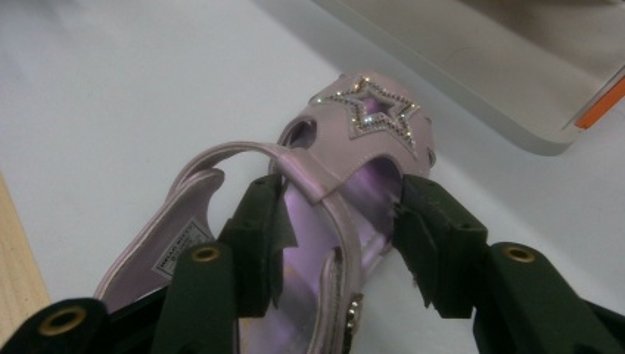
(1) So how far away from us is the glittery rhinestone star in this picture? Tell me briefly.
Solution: 11.4 cm from the camera.
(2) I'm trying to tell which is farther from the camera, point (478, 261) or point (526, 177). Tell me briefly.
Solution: Farther: point (526, 177)
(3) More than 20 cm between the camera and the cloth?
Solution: I'd need a view that shows the cloth, and this one doesn't.
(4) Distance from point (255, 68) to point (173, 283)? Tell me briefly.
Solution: Somewhere around 17.9 cm.
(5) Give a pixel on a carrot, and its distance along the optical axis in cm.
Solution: The camera can't see the carrot from here.
